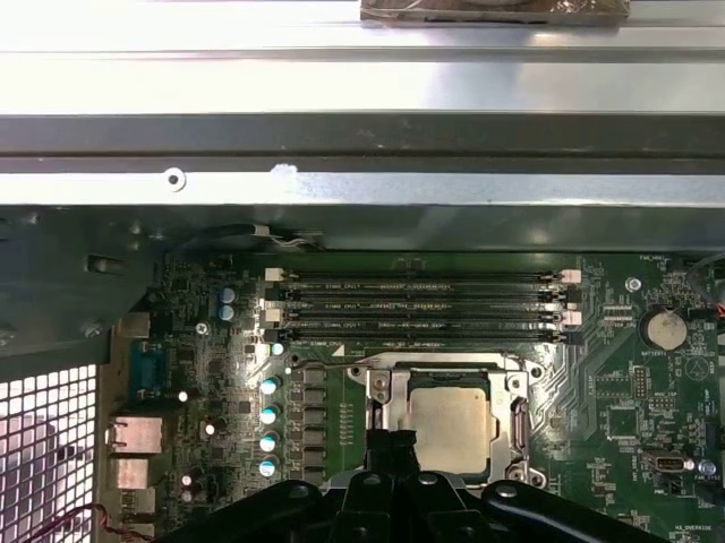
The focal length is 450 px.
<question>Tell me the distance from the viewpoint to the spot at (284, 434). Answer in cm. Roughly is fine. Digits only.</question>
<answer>23</answer>
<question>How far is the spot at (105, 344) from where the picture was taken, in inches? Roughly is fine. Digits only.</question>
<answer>8</answer>
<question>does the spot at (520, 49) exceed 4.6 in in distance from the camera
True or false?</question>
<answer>true</answer>
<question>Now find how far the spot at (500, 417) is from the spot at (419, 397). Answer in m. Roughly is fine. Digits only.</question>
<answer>0.04</answer>
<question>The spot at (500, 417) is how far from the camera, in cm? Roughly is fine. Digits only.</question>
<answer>23</answer>
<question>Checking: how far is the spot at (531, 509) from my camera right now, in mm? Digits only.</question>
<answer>101</answer>
